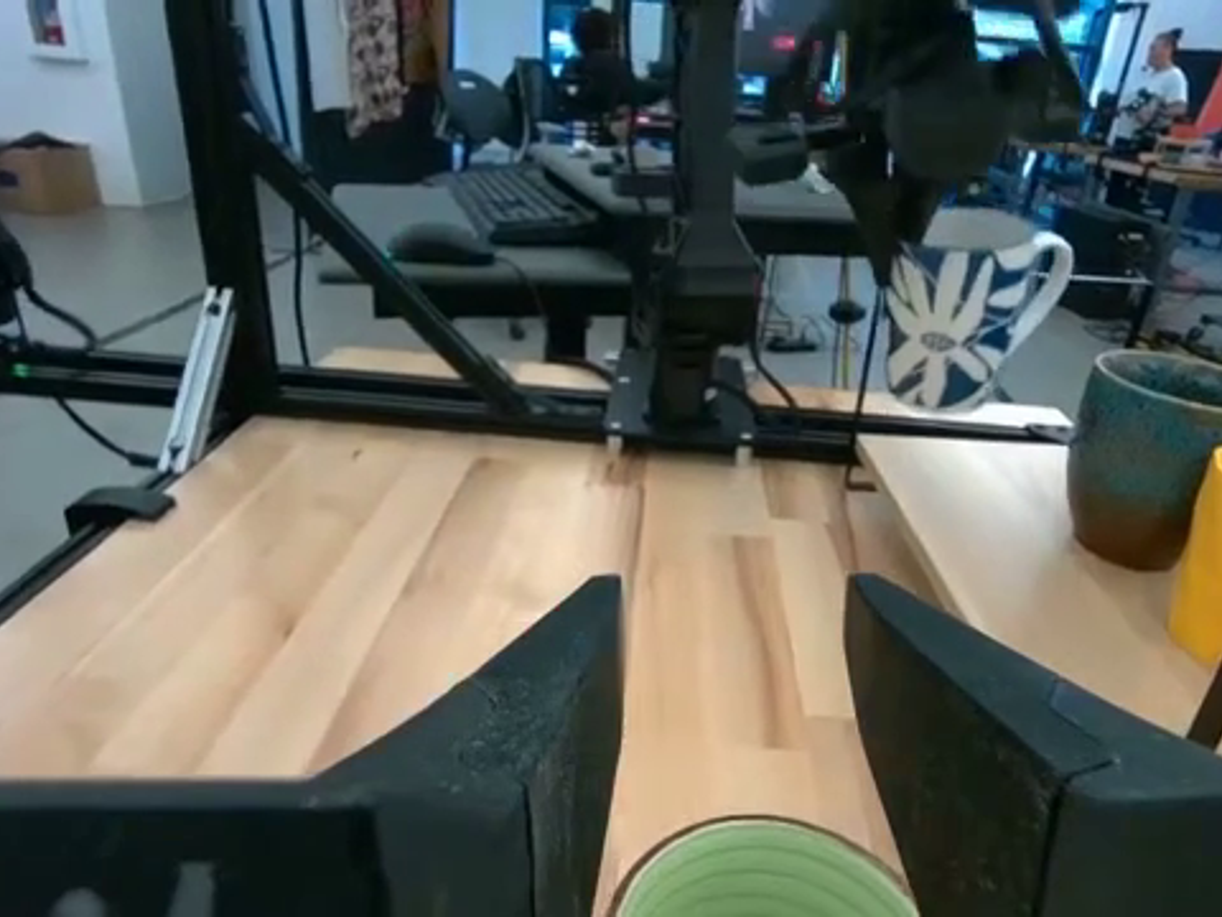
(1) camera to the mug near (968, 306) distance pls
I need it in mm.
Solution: The distance between the camera and the mug near (968, 306) comes out to 476 millimetres.
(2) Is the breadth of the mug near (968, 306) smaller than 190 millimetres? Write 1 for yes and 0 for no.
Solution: 1
